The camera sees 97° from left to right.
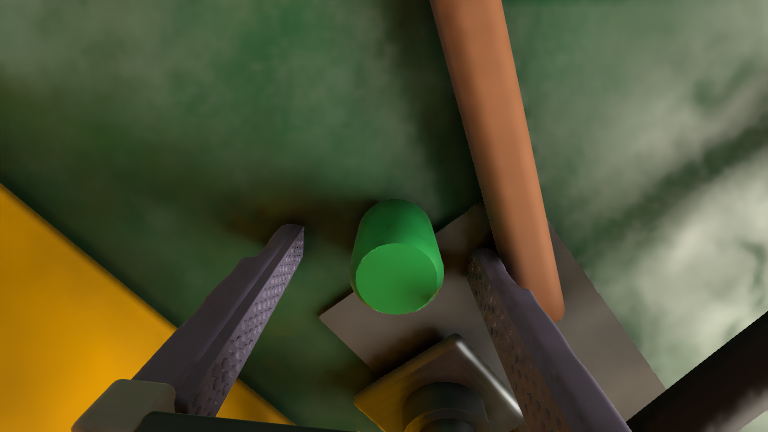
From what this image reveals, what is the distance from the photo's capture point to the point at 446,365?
16.9 centimetres

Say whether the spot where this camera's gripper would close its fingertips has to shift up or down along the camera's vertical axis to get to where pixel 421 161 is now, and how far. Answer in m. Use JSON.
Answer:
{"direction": "up", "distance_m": 0.041}

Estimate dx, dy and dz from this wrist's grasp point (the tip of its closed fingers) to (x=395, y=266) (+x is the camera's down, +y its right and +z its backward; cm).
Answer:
(0.1, 0.3, 4.4)

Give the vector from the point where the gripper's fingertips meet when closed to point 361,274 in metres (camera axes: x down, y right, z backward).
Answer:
(0.004, -0.009, 0.043)

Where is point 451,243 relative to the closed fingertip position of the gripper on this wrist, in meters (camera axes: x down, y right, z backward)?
(-0.004, 0.031, 0.006)

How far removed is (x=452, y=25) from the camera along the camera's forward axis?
0.12 m

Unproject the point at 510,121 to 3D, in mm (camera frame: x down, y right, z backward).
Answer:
(-34, 46, -124)

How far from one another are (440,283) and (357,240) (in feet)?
0.12

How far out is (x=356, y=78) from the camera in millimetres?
140

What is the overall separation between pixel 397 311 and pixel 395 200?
51 millimetres

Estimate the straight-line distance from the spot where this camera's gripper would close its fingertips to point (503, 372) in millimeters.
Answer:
97

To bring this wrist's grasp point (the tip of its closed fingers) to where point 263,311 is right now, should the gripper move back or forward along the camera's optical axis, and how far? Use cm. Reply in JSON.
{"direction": "back", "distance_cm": 5.3}

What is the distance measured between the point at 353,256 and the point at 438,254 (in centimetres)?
3.1

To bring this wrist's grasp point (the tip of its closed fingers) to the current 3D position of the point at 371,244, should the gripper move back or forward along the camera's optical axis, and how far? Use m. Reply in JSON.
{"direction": "back", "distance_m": 0.045}

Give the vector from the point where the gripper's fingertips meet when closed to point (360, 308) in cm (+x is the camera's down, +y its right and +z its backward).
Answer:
(3.0, -1.3, -0.7)

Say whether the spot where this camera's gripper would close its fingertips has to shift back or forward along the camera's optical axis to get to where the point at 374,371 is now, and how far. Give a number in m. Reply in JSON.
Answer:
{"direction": "forward", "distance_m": 0.022}

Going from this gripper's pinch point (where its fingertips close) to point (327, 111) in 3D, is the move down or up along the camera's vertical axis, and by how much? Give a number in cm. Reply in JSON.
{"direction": "up", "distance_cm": 6.2}

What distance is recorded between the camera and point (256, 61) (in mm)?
139

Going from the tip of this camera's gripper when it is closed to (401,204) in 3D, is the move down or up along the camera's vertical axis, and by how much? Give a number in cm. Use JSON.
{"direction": "up", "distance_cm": 2.2}

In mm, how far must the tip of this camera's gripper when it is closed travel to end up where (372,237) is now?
45
